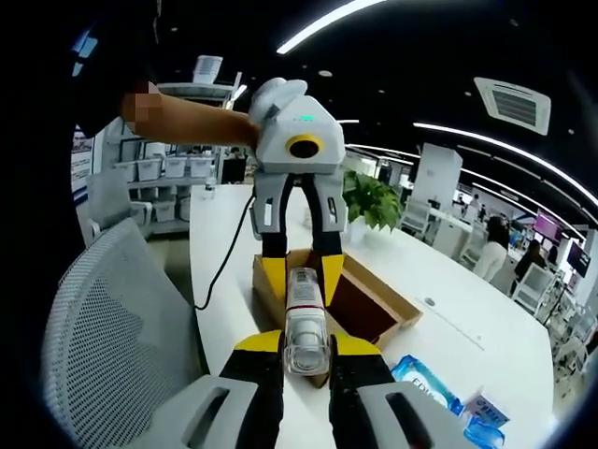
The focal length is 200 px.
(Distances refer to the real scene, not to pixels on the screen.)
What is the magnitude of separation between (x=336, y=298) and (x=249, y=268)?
0.820ft

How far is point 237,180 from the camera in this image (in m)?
2.80

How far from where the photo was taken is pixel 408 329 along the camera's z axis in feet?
1.31

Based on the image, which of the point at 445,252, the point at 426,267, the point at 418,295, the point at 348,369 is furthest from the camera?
the point at 445,252

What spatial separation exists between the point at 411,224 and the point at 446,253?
0.82 m

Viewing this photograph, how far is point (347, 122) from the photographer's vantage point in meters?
4.79

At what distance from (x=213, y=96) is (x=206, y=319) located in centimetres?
252.8

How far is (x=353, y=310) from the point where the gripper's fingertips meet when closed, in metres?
0.28

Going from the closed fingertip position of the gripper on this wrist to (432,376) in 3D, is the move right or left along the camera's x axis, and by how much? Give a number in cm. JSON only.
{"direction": "right", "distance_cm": 20.8}

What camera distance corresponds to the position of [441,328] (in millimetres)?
403

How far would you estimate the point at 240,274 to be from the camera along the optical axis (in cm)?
48.9

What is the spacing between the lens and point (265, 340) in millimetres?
92

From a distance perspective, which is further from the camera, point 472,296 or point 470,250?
point 470,250

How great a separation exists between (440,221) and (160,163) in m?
4.19

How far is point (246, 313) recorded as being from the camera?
37.2cm

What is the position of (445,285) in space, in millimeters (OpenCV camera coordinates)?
(536, 176, 623)

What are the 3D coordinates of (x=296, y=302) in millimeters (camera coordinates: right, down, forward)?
(-8, 46, 142)

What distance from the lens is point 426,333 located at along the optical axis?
38.7 centimetres

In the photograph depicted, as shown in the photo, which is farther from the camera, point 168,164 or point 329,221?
point 168,164

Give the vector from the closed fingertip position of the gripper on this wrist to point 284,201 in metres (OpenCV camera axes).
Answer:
(-0.033, -0.092, 0.058)

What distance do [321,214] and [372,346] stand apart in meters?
0.13

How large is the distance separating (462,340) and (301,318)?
0.52m

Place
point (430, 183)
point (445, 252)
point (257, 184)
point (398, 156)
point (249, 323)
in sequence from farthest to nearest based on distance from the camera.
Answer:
point (398, 156)
point (430, 183)
point (445, 252)
point (249, 323)
point (257, 184)

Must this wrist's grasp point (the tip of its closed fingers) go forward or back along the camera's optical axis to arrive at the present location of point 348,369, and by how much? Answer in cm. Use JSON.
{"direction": "back", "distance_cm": 6.0}

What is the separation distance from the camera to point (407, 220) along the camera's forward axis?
3.17 meters

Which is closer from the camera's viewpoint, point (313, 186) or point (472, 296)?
point (313, 186)

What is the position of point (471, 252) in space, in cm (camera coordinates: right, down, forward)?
(250.9, 17.7, 226.9)
